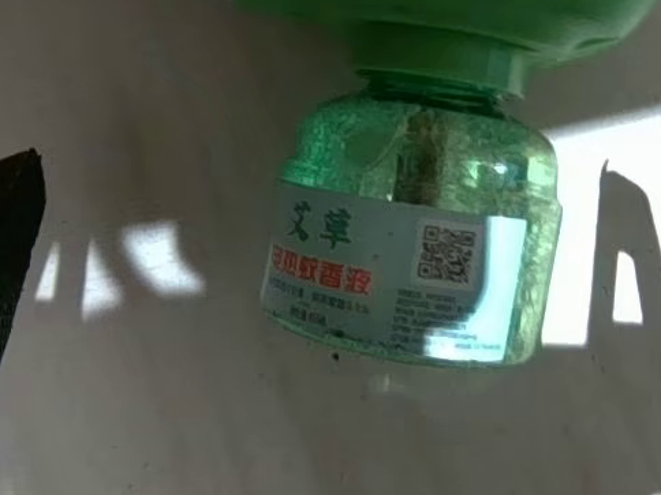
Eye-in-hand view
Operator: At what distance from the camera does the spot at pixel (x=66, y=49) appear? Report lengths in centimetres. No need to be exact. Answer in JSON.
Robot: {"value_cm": 17}
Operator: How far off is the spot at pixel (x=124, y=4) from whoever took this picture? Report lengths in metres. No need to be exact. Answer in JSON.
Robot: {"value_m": 0.17}
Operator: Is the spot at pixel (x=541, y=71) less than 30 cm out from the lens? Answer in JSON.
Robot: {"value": true}
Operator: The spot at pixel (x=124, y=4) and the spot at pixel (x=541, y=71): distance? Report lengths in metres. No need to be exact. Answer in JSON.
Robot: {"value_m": 0.08}
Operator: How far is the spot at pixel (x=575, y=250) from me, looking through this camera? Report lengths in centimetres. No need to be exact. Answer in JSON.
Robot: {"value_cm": 17}
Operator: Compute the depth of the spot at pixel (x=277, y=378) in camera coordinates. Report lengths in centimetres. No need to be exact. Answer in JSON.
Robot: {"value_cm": 17}
